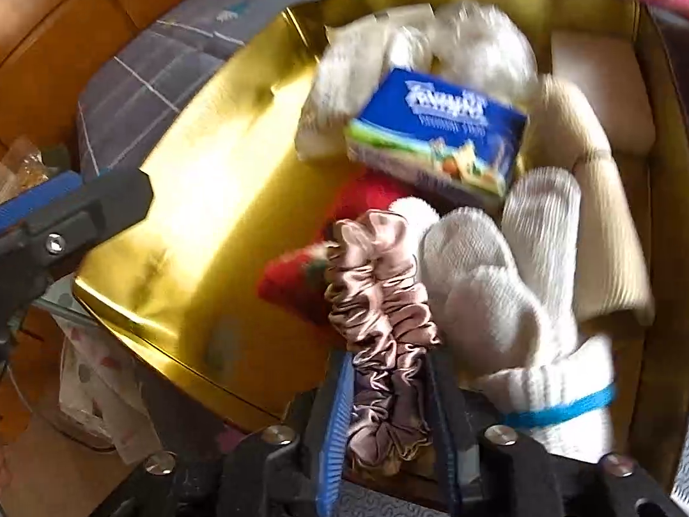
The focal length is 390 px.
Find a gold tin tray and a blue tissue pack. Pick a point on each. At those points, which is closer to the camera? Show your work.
Gold tin tray: pixel (171, 285), depth ~ 21.5 cm
Blue tissue pack: pixel (445, 138), depth ~ 16.2 cm
Comparison: 16.2 < 21.5
Closer: blue tissue pack
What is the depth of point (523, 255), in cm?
12.6
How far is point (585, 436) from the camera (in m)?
0.09
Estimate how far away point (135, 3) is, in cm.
56.6
